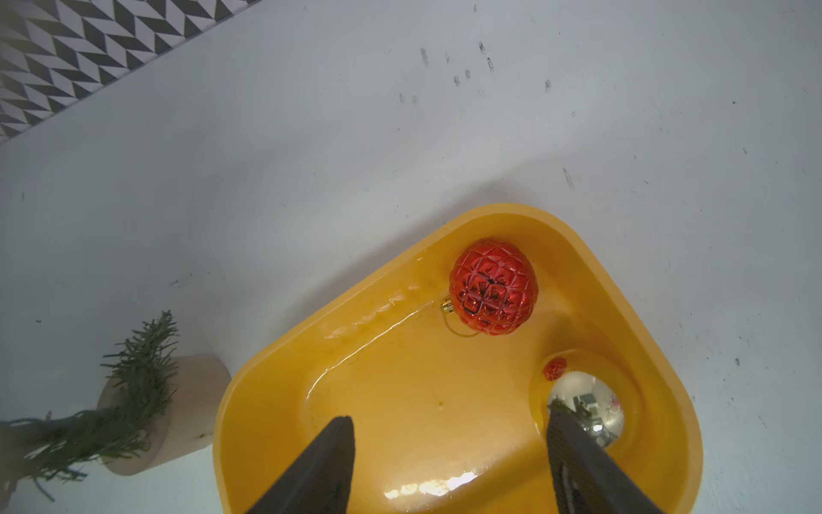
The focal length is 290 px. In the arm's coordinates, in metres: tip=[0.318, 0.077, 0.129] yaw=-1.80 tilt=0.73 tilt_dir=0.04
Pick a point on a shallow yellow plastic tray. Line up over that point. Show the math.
Shallow yellow plastic tray: at (438, 395)
Where the gripper would land: (469, 381)
Gap right in the image ≈ -0.022 m
Gap up in the image ≈ -0.009 m
Image right, in the arm's axes = (cos(yaw), sin(yaw)) = (cos(-1.80), sin(-1.80)) = (-0.227, -0.974)
Image up, in the arm's axes = (-sin(yaw), cos(yaw)) = (0.974, -0.227)
Move = gap right * image right + gap up * image up = -0.022 * (-0.227, -0.974) + (-0.009) * (0.974, -0.227) = (-0.004, 0.023) m
New position = tip + move = (0.318, 0.077) + (-0.004, 0.023) = (0.314, 0.100) m
Distance to move = sqrt((-0.004)^2 + 0.023^2) = 0.023 m
Lined up already (within 0.02 m)? 0.023 >= 0.02, so no
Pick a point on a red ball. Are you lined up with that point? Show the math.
Red ball: at (495, 290)
Where the gripper would land: (469, 381)
Gap right in the image ≈ 0.020 m
Gap up in the image ≈ 0.053 m
Image right, in the arm's axes = (cos(yaw), sin(yaw)) = (cos(-1.80), sin(-1.80)) = (-0.227, -0.974)
Image up, in the arm's axes = (-sin(yaw), cos(yaw)) = (0.974, -0.227)
Move = gap right * image right + gap up * image up = 0.020 * (-0.227, -0.974) + 0.053 * (0.974, -0.227) = (0.047, -0.032) m
New position = tip + move = (0.318, 0.077) + (0.047, -0.032) = (0.365, 0.045) m
Distance to move = sqrt(0.047^2 + (-0.032)^2) = 0.057 m
Lined up (within 0.02 m)? 0.057 >= 0.02, so no
